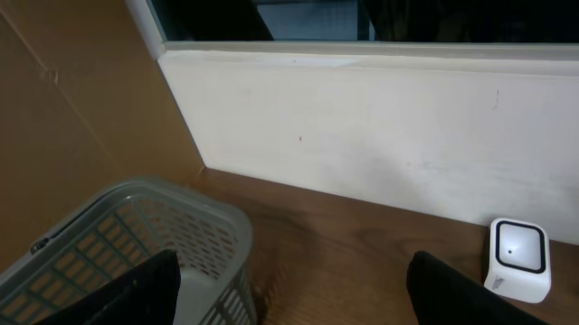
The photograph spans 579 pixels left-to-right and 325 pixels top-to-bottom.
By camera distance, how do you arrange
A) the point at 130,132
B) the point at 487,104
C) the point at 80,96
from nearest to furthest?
the point at 487,104 < the point at 80,96 < the point at 130,132

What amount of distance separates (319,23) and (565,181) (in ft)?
1.71

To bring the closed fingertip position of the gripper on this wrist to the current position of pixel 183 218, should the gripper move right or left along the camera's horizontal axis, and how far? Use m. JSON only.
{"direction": "left", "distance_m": 0.178}

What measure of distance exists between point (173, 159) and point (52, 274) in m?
0.42

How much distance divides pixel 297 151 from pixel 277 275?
0.958 ft

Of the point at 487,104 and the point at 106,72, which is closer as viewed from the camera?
the point at 487,104

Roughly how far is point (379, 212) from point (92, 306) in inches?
27.91

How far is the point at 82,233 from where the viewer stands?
45.3cm

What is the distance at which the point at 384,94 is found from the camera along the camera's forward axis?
0.54 metres

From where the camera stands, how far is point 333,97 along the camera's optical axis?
0.59 meters

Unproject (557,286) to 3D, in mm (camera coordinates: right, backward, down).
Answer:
(490, -536, 229)

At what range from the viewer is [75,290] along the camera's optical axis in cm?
46.1

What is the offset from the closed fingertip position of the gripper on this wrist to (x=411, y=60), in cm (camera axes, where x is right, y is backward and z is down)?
(20.0, -39.0, -20.3)

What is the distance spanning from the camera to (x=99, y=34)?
57.7cm

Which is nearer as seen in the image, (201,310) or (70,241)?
(201,310)

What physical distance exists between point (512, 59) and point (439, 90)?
10.5cm

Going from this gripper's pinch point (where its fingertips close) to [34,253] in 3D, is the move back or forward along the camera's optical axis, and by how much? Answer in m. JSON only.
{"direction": "forward", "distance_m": 0.312}

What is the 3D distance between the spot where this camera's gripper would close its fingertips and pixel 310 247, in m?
0.60

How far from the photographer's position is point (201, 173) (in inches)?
36.17

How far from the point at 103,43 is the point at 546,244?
36.05 inches

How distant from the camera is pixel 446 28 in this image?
0.48m

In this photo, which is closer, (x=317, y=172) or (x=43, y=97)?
(x=43, y=97)

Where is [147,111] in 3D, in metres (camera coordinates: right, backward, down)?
(-0.351, -0.709, -0.124)

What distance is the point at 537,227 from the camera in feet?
1.73

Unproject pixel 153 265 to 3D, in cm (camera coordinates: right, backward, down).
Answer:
(-3.9, -8.2, 2.9)

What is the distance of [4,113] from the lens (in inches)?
18.51

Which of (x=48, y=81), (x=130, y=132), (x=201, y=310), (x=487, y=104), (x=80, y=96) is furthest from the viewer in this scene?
(x=130, y=132)
